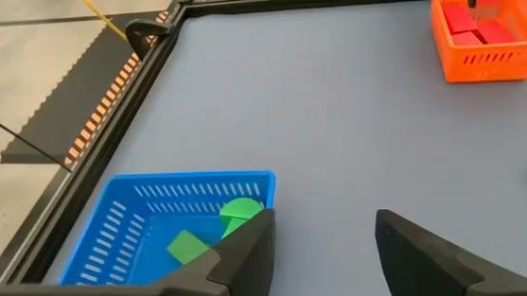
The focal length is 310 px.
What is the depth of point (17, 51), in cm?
243.2
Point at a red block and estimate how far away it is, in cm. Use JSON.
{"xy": [495, 34], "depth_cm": 37.7}
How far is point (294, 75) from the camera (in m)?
0.41
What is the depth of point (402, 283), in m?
0.09
